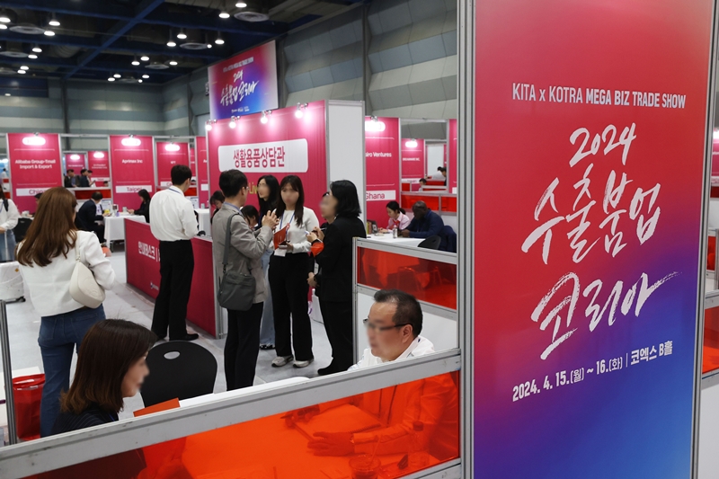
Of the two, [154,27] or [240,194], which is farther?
[154,27]

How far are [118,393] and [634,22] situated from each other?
1.90m

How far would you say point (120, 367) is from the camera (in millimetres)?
1607

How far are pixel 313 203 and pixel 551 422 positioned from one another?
456 centimetres

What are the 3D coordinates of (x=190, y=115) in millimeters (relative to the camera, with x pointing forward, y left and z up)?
(20234, 5888, 4333)

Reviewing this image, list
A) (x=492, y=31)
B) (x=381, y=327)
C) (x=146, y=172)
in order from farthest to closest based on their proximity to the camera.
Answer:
(x=146, y=172) > (x=381, y=327) > (x=492, y=31)

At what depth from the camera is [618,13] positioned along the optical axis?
5.83 feet

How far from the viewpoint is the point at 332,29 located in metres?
13.2

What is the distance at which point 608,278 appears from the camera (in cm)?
184

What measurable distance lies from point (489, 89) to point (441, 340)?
5.48 feet

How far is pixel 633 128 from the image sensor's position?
6.10ft

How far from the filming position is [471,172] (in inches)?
60.7

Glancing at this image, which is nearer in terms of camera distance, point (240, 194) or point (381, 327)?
point (381, 327)

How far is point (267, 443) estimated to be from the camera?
1.35 m

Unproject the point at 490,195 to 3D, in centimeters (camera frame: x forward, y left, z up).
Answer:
(158, -36, 12)

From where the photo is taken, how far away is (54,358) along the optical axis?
297 centimetres

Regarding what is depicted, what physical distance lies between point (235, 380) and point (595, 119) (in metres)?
2.79

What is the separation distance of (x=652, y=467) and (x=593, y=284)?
785 mm

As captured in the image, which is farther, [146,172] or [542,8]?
[146,172]

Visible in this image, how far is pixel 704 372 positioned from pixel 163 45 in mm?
16006

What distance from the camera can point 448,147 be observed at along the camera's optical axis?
1066 cm

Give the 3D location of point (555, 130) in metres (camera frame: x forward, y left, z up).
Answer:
(1.69, -0.57, 0.32)

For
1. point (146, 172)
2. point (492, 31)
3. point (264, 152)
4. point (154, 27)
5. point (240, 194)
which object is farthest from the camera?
point (154, 27)
